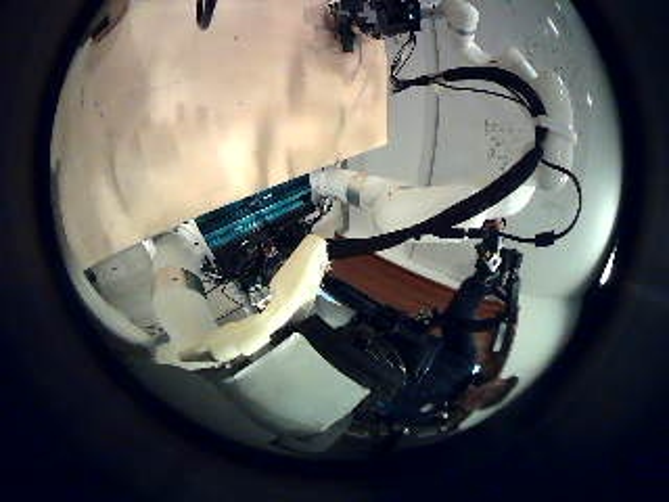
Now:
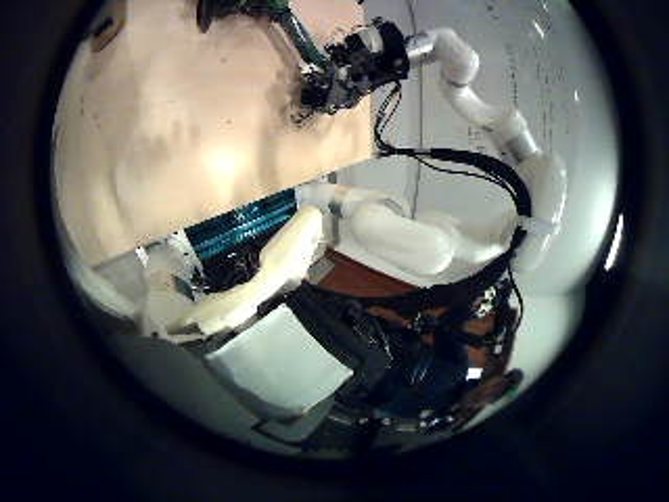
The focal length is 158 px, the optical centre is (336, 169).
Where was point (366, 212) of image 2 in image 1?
[390, 200]
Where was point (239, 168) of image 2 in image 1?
[253, 151]
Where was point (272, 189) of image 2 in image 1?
[289, 173]
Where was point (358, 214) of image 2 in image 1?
[380, 202]
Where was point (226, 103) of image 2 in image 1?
[239, 81]
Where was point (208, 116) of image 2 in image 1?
[218, 95]
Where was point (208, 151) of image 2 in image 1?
[218, 133]
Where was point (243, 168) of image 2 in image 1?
[257, 151]
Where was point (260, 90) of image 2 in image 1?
[275, 68]
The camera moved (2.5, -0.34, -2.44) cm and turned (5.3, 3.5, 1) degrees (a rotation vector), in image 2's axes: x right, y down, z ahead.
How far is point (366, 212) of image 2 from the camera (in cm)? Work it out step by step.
Match in image 1: (390, 200)
Lens distortion: small
With the camera's turn undone = (390, 200) rotated by (-5.3, -3.5, -1) degrees = (381, 214)
Shift in x = 381 − 366 = 15 px
Pixels from centre = 381 − 336 = 45 px
Depth = (focal length × move right − pixels from centre × move ahead) / shift = (158 × 2.5 − 45 × (-2.44)) / 15 = (395 − (-109.8)) / 15 = 504.8 / 15 = 33.7 cm
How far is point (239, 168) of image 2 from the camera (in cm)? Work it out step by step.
Match in image 1: (253, 151)
Lens distortion: too large to triangulate
Depth by eye ≈ 30.3 cm
